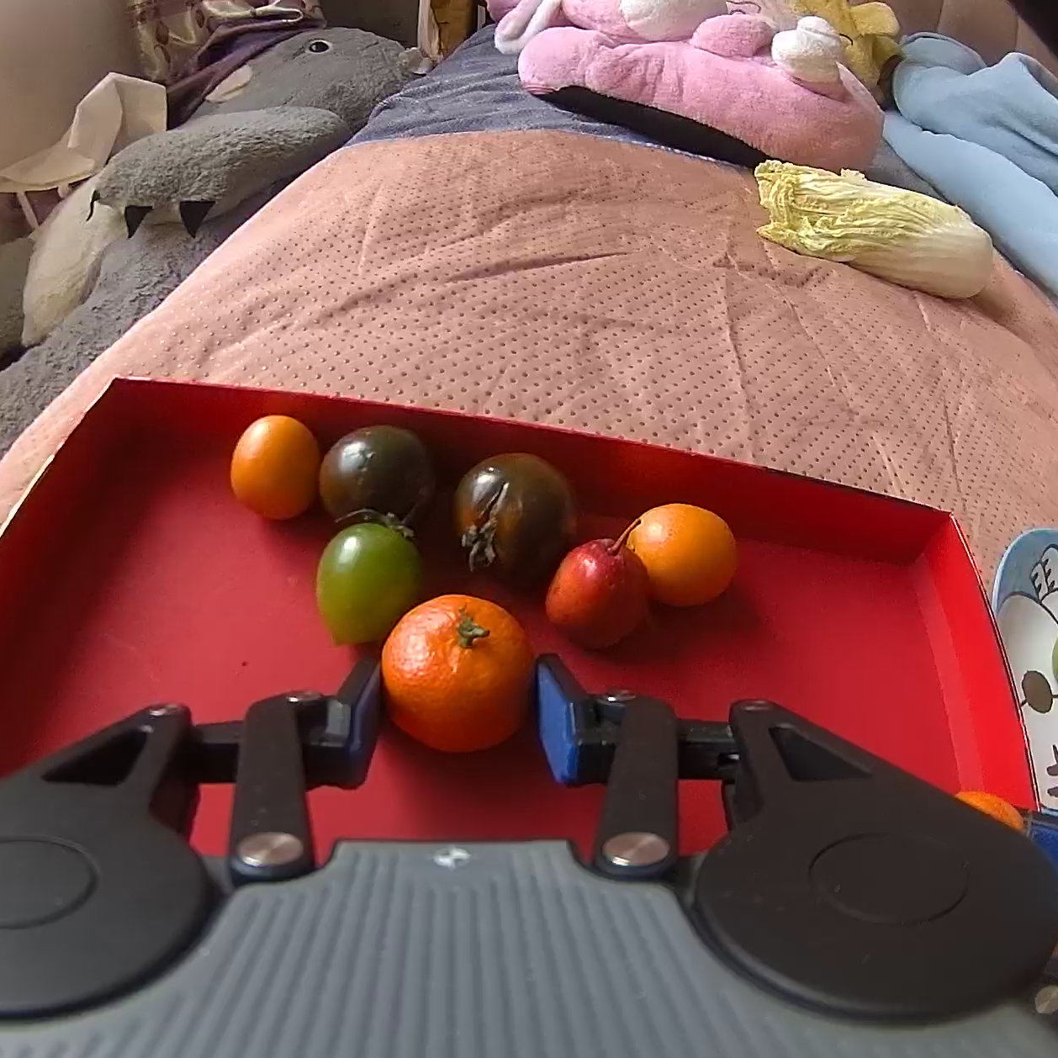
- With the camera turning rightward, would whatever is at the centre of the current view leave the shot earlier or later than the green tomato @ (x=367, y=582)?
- Later.
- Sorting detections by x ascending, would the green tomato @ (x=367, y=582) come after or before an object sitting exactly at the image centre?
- Before.
